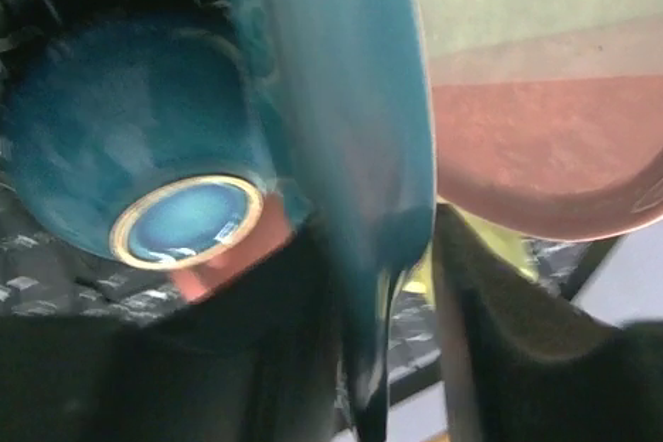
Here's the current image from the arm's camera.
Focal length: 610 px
The forward distance from the fingertips along the approach axis to the bowl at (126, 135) is 6.2 cm.
With the gripper as reference, the bowl sits to the left.
The side-to-side move that centers the gripper on the teal plate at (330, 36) is 1.0 cm to the left.
